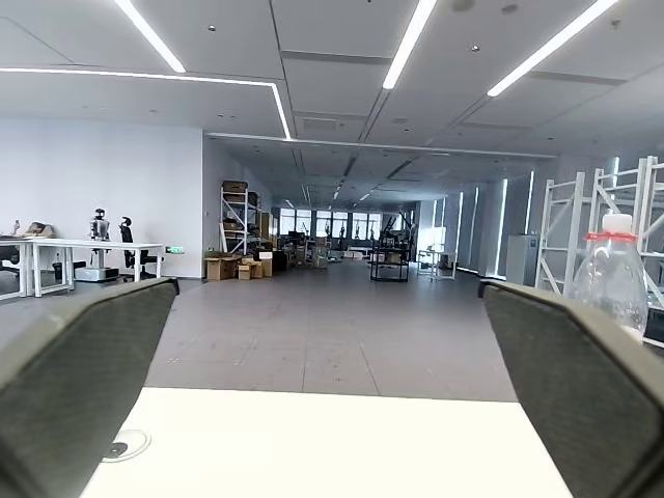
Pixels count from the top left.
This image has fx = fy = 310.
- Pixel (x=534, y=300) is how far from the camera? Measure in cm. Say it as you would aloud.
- seven centimetres
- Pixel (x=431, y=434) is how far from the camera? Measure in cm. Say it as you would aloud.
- forty centimetres
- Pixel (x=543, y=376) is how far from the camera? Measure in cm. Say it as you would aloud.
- seven centimetres
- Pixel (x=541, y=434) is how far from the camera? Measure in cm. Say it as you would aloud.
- seven centimetres
